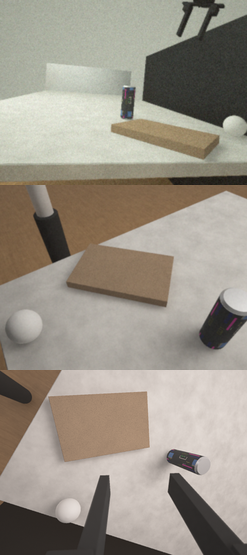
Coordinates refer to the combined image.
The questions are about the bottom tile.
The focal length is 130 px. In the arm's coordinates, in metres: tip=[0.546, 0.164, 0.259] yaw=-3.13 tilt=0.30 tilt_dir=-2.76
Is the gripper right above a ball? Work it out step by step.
Ball: at (68, 510)
Spot straight below the gripper: (100, 445)
Gap right in the picture ≈ -0.103 m
Gap up in the picture ≈ -0.160 m
Picture right, in the arm's axes = (cos(yaw), sin(yaw)) = (cos(-3.13), sin(-3.13)) = (-1.000, -0.012)
Picture up, in the arm's axes = (-sin(yaw), cos(yaw)) = (0.012, -1.000)
Move = gap right × picture right + gap up × picture up = -0.103 × (-1.000, -0.012) + (-0.160) × (0.012, -1.000) = (0.101, 0.161) m
New position = tip + move = (0.546, 0.164) + (0.101, 0.161) = (0.647, 0.325) m
Length of the move = √(0.101² + 0.161²) = 0.190 m
Lined up (within 0.02 m)? 0.190 ≥ 0.02, so no
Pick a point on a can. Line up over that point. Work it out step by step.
Can: at (189, 461)
Spot straight below the gripper: (100, 445)
Gap right in the picture ≈ 0.231 m
Gap up in the picture ≈ -0.050 m
Picture right, in the arm's axes = (cos(yaw), sin(yaw)) = (cos(-3.13), sin(-3.13)) = (-1.000, -0.012)
Picture up, in the arm's axes = (-sin(yaw), cos(yaw)) = (0.012, -1.000)
Move = gap right × picture right + gap up × picture up = 0.231 × (-1.000, -0.012) + (-0.050) × (0.012, -1.000) = (-0.232, 0.047) m
New position = tip + move = (0.546, 0.164) + (-0.232, 0.047) = (0.314, 0.211) m
Length of the move = √((-0.232)² + 0.047²) = 0.237 m
Lined up to begin with (within 0.02 m)? 0.237 ≥ 0.02, so no
